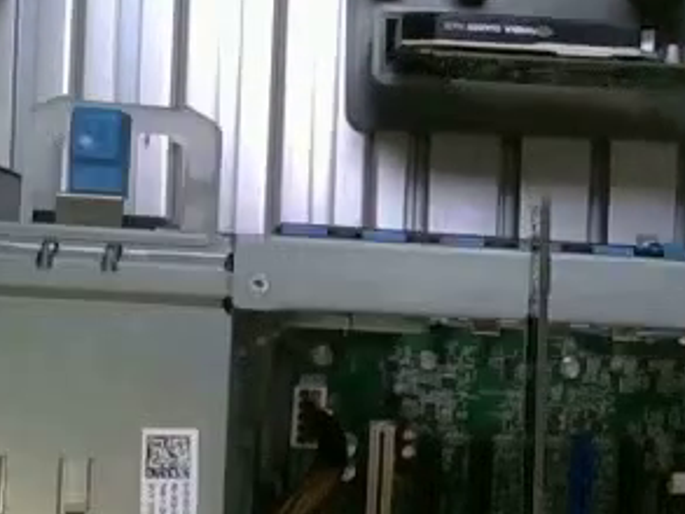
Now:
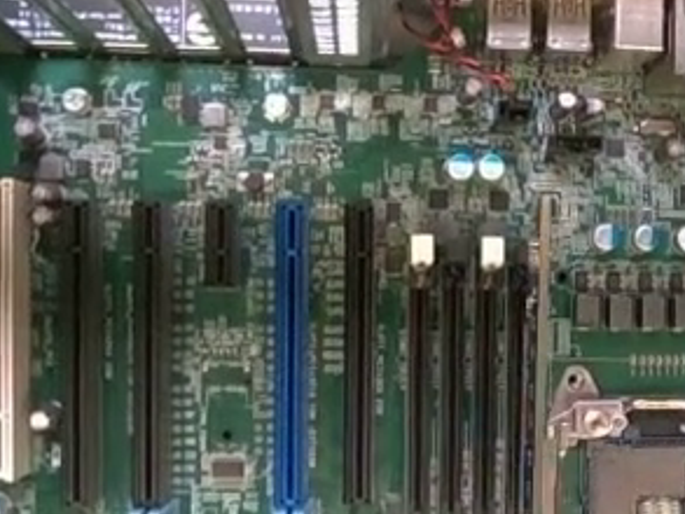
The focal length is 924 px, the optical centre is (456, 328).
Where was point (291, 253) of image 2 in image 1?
[581, 479]
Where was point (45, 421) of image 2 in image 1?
out of view
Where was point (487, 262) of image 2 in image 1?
out of view
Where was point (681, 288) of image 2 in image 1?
out of view
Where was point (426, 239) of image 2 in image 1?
out of view
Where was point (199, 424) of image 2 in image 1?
out of view
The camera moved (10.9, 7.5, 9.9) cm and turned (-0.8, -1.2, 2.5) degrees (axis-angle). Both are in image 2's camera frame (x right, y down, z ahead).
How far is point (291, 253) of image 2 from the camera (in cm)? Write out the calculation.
Match in image 1: (581, 479)
Lens distortion: small
Corrected for the turn = (581, 479) rotated by (0.8, 1.2, -2.5) degrees = (607, 460)
Shift in x = 607 - 291 = 316 px
Pixels from centre = 607 - 456 = 151 px
Depth = (focal length * move right - pixels from centre * move ahead) / shift = (924 * 10.9 - 151 * 9.9) / 316 = (10071.6 - 1494.9) / 316 = 8576.7 / 316 = 27.1 cm
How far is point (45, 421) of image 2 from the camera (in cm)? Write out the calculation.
Match in image 1: out of view, so can't triangulate
Depth by eye ~ 26.0 cm
